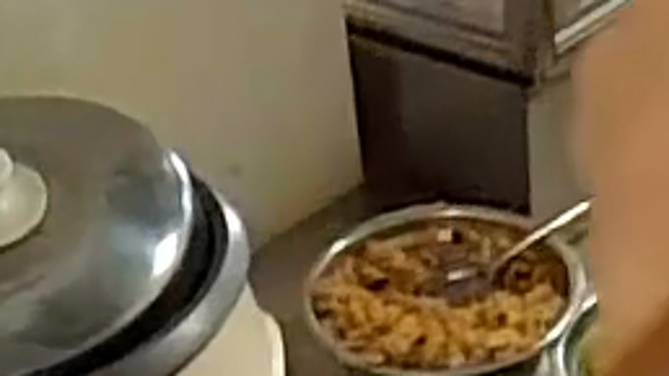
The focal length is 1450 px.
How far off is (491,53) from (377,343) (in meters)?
0.311

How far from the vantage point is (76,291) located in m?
0.705

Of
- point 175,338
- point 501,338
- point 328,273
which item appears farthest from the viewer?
point 328,273

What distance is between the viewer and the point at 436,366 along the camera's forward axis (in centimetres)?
86.5

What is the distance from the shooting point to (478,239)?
98.5cm

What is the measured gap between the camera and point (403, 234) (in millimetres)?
989

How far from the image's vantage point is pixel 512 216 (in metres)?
0.978

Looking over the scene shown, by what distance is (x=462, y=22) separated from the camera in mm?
1103

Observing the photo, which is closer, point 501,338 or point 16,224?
point 16,224

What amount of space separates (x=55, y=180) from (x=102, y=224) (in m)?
0.033

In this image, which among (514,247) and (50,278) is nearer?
(50,278)

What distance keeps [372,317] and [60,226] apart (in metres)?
0.269

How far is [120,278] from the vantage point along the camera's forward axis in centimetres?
72.4

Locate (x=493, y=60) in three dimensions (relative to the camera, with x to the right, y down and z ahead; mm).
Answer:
(120, -96, 1098)

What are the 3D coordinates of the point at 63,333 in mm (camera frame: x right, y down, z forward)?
(-133, 71, 710)

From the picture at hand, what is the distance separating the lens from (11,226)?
0.682m

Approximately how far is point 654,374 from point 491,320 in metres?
0.696

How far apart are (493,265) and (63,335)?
362 millimetres

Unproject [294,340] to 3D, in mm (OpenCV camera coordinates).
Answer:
(-25, 93, 884)

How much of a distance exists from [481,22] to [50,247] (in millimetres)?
494

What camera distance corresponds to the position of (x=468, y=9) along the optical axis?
3.601 feet

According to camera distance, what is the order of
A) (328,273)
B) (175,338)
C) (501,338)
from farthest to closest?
1. (328,273)
2. (501,338)
3. (175,338)
